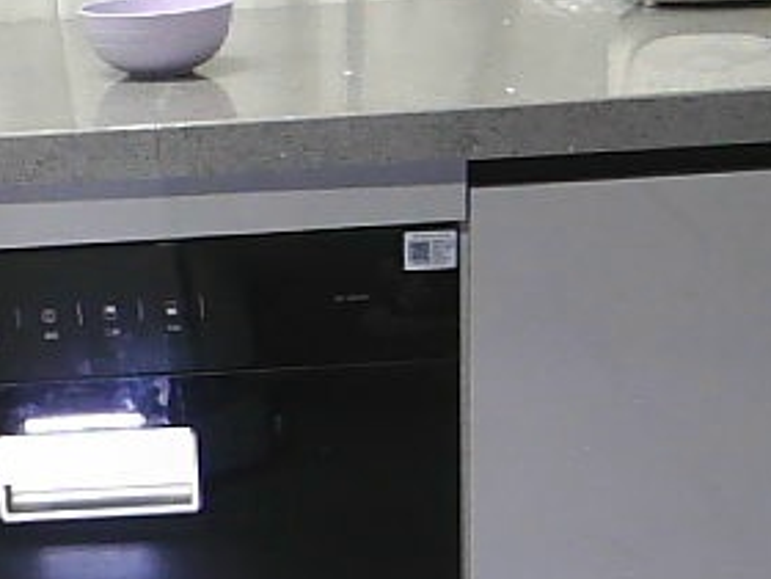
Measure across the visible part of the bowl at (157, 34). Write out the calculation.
Real size ≈ 11.2 cm
Edges: (86, 34), (224, 34)
Size in pixels = 224 − 86 = 138 px
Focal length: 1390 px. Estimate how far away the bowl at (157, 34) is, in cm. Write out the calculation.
Depth = focal length × real size / size in pixels = 1390 × 11.2 / 138 = 112.8 cm
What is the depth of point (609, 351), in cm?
106.4
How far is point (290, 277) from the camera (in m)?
1.045
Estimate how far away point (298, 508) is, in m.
1.122
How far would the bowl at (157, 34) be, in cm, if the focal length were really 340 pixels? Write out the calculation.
Depth = focal length × real size / size in pixels = 340 × 11.2 / 138 = 27.6 cm
